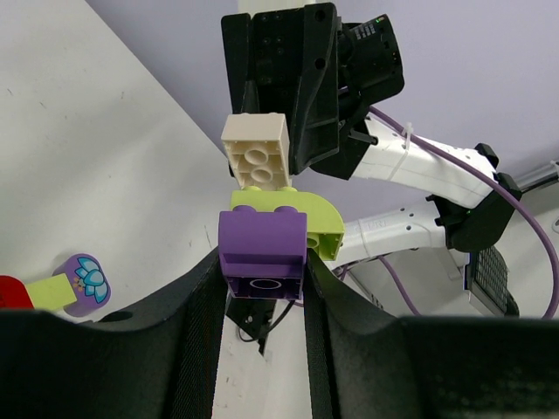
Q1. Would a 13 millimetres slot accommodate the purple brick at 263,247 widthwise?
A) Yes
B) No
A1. B

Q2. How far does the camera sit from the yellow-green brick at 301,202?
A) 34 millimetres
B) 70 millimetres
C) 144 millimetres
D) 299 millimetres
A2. C

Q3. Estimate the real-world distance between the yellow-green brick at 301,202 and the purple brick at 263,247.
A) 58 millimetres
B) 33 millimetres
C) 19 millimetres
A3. B

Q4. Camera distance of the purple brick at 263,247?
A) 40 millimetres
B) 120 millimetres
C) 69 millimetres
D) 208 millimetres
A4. B

